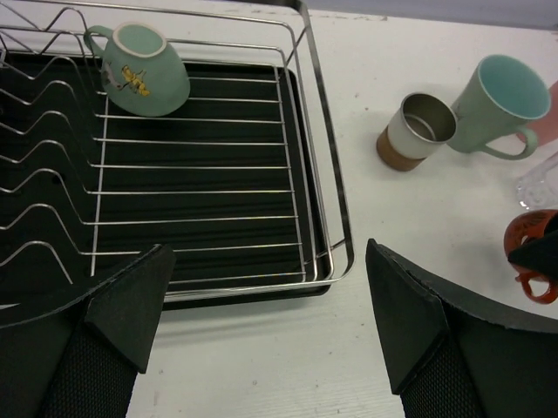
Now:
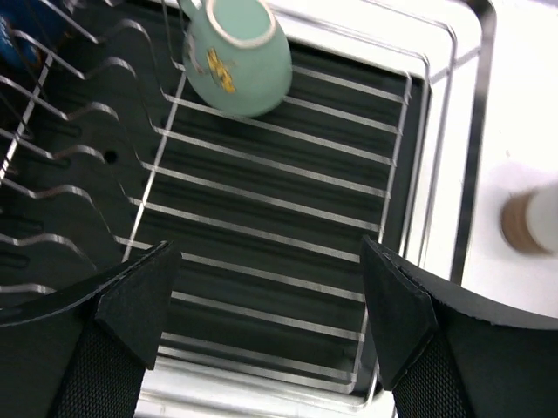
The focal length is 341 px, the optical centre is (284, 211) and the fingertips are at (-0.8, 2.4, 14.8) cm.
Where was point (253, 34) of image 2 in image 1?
[152, 50]
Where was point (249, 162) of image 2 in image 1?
[176, 148]
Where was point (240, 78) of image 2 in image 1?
[151, 82]
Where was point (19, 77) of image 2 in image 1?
out of view
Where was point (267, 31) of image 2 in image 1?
[162, 45]
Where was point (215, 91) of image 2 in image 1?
[134, 98]
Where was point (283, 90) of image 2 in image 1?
[186, 91]
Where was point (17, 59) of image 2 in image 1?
out of view
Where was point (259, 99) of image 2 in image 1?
[169, 99]
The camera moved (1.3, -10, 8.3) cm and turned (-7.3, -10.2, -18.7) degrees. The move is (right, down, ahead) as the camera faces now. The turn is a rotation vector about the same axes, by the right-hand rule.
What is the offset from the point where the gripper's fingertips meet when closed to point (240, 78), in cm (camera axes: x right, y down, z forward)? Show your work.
Match in image 1: (151, 82)
Lens distortion: small
Corrected for the turn = (151, 82) rotated by (7.3, 10.2, 18.7) degrees = (265, 9)
Disparity in y = 9 - 78 = -69 px
Pixels from centre = 9 - 211 = -202 px
Depth = (focal length × move down - pixels from centre × move ahead) / disparity = (341 × (-10) - (-202) × 8.3) / (-69) = (-3410 - (-1676.6)) / (-69) = -1733.4 / (-69) = 25.1 cm
Right of the camera = (x - centre x) × depth / focal length = (240 - 284) × 25.1 / 341 = -3.2 cm
Down from the camera = (y - centre y) × depth / focal length = (78 - 211) × 25.1 / 341 = -9.8 cm
Offset = (right, down, depth) - fingertips = (-3.2, -9.8, 25.1) - (-0.8, 2.4, 14.8) = (-2.4, -12.2, 10.3) cm
Would the fingertips close on that exact spot? no
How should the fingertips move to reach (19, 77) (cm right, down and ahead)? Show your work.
Match in image 1: out of view, so can't triangulate
Depth ≈ 25.3 cm
Right of the camera ≈ -19.9 cm
Down from the camera ≈ -10.1 cm
Offset = (right, down, depth) - fingertips = (-19.9, -10.1, 25.3) - (-0.8, 2.4, 14.8) = (-19.1, -12.5, 10.5) cm
Would the fingertips close on that exact spot? no
